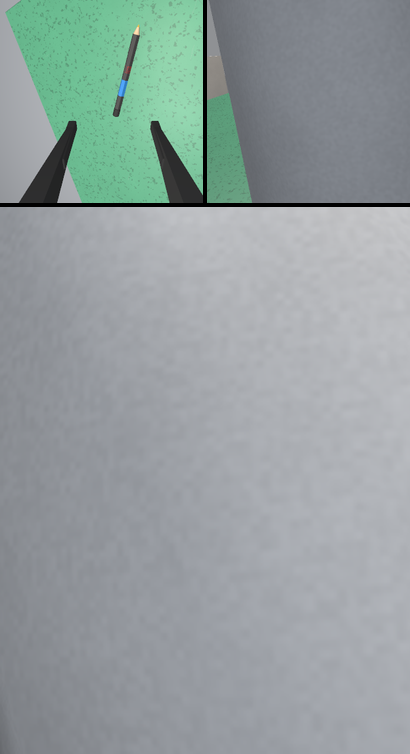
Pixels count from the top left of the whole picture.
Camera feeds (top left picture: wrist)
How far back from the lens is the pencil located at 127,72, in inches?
8.5

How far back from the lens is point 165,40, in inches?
7.5

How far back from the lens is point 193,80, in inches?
7.5

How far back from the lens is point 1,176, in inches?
76.2

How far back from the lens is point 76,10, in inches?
9.2

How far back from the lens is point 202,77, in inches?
7.3

